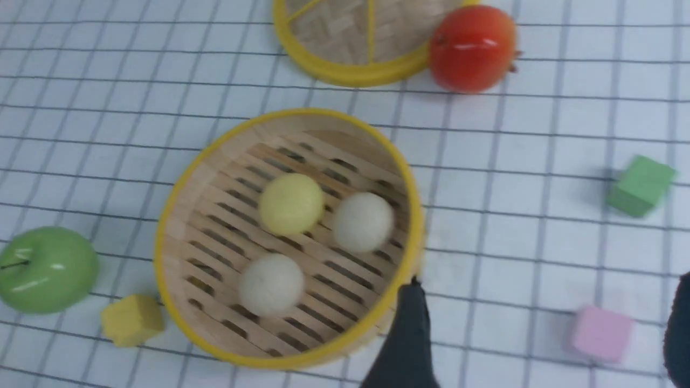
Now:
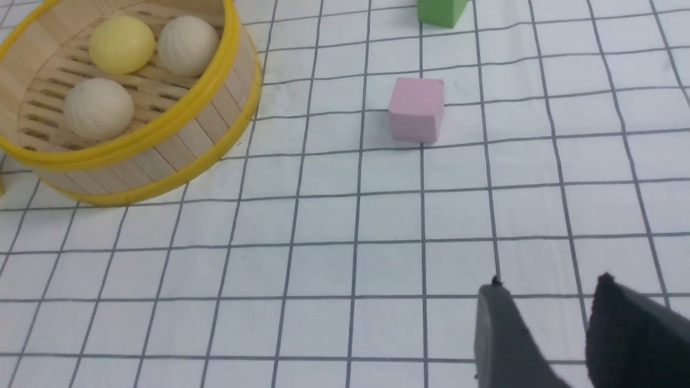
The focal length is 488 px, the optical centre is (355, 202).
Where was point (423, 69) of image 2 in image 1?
[604, 267]
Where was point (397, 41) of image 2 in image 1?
[576, 224]
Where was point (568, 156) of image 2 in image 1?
out of view
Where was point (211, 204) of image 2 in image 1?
out of view
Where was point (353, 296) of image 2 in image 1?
out of view
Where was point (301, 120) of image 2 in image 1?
[464, 304]
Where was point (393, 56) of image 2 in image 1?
[571, 239]
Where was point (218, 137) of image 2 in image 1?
[385, 324]
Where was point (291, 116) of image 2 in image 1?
[454, 296]
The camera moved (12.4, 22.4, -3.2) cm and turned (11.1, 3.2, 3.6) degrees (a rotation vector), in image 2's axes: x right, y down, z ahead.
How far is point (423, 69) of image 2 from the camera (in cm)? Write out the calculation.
In image 1: (604, 267)
Lens distortion: small
Without the rotation = (604, 267) rotated by (-11.1, -3.2, -3.6) degrees = (587, 348)
Shift in y = 348 − 69 = 279 px
Pixels from centre = 348 − 202 = 146 px
Depth = (focal length × move down − pixels from centre × move ahead) ÷ shift = (488 × 22.4 − 146 × (-3.2)) ÷ 279 = (10931.2 − (-467.2)) ÷ 279 = 11398.4 ÷ 279 = 40.9 cm
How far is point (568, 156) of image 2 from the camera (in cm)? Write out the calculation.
In image 1: out of view, so can't triangulate
Depth by eye ≈ 34.4 cm
